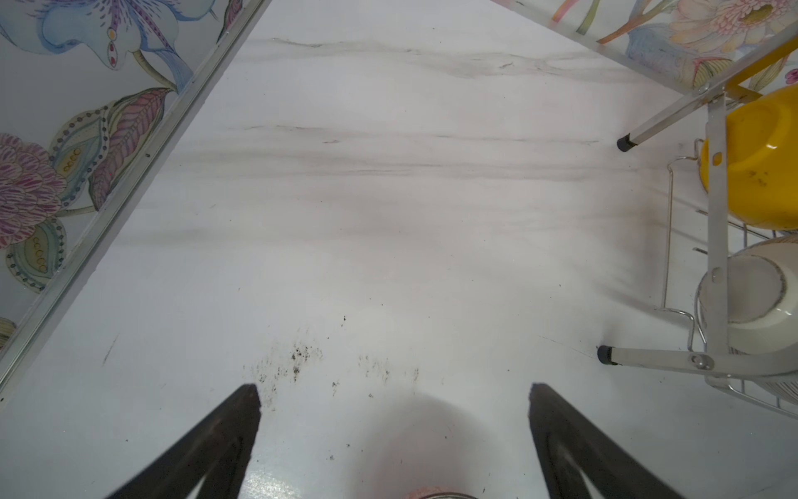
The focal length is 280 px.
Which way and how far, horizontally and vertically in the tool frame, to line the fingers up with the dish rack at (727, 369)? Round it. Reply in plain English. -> In the gripper frame, pointing the fingers straight at the dish rack at (727, 369) calls for a shift of 21 cm to the right and 6 cm down.
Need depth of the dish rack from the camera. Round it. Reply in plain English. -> From the viewpoint of this photo, the dish rack is 18 cm away.
